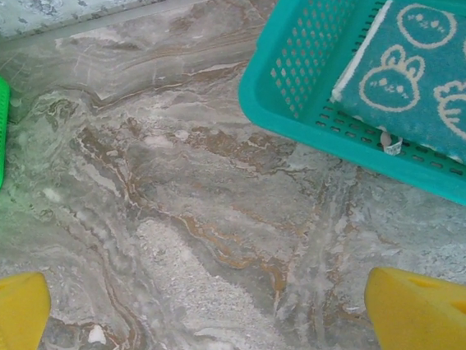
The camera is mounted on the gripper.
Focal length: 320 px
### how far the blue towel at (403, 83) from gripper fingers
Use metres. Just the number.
0.28

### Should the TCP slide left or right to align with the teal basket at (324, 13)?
right

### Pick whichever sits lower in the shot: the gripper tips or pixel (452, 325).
pixel (452, 325)

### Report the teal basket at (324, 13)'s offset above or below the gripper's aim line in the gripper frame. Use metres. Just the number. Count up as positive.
0.07

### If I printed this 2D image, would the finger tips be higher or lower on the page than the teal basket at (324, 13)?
lower

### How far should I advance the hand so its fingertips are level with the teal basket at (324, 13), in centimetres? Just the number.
26

